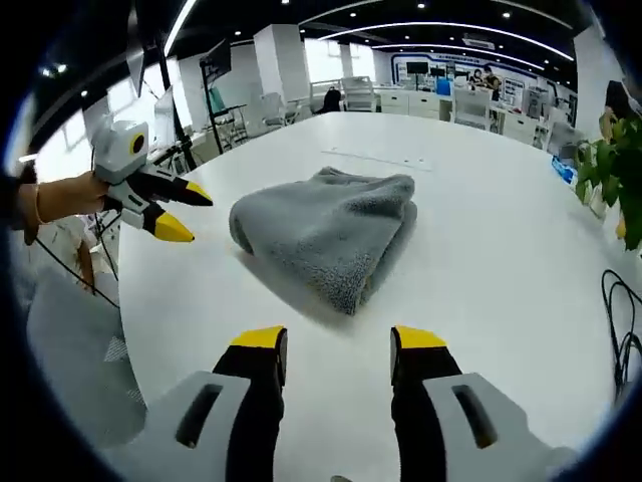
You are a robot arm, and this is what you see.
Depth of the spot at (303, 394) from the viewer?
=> The camera is 130 millimeters from the spot at (303, 394).
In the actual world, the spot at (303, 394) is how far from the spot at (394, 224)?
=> I'd say 175 millimeters.
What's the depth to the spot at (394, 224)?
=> Approximately 204 millimeters.
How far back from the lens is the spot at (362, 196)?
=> The depth is 216 millimeters.
